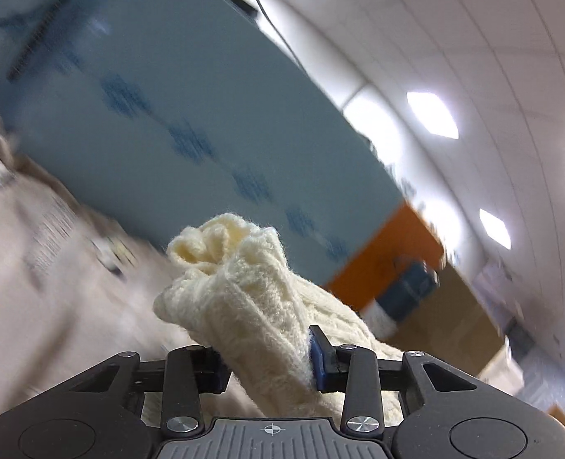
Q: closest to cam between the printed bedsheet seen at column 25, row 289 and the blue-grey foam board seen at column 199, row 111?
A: Going with the printed bedsheet.
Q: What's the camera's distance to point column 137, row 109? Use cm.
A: It's 27.3 cm away.
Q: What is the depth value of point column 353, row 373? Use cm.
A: 8.1 cm, roughly.
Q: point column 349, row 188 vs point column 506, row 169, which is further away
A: Point column 506, row 169.
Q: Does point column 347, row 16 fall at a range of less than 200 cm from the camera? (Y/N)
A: N
